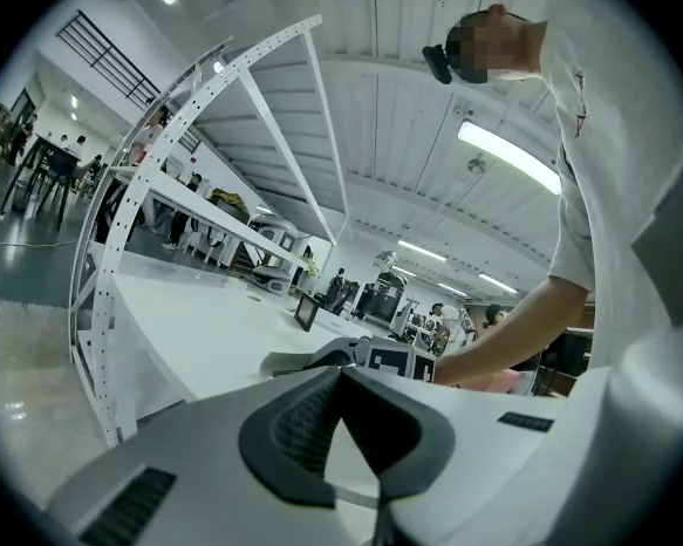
How far is the point at column 319, row 211 to the point at column 214, row 168? (in centimeters) A rough figure will do. Digits only. 408
distance from camera to the point at column 384, row 366? (in centimeters) A rough figure will do. Digits only. 17
Next: the point at column 339, row 147 or the point at column 319, row 211, which is closer to the camera? point at column 319, row 211
